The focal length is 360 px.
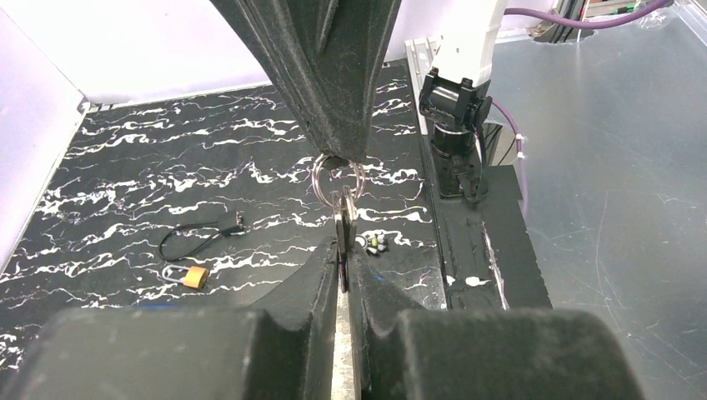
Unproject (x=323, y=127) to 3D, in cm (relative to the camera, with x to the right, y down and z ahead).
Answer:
(-0.7, -2.4, 11.5)

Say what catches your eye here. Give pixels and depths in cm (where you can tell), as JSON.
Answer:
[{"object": "key", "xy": [342, 236]}, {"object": "table", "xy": [151, 178], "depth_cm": 65.4}, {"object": "ring", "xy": [338, 175]}]

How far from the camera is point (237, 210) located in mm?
581

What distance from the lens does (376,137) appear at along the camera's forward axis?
2.046 feet

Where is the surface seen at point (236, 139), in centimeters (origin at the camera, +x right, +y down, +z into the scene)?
(-20.7, -12.0, 67.4)

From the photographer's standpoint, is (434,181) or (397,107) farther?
(397,107)

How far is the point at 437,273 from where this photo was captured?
0.477m

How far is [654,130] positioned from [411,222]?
0.403 meters

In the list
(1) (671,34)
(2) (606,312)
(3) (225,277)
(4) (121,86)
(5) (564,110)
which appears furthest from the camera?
(4) (121,86)

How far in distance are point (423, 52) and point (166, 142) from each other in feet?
1.770

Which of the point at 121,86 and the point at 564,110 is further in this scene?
the point at 121,86

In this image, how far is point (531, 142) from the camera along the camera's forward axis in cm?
56.9

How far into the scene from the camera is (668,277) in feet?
1.411

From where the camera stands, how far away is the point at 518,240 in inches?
19.06

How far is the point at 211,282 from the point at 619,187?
597mm

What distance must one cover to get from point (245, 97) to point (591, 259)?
0.657 meters

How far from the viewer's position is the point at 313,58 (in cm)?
11.0

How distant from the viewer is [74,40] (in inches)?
28.20
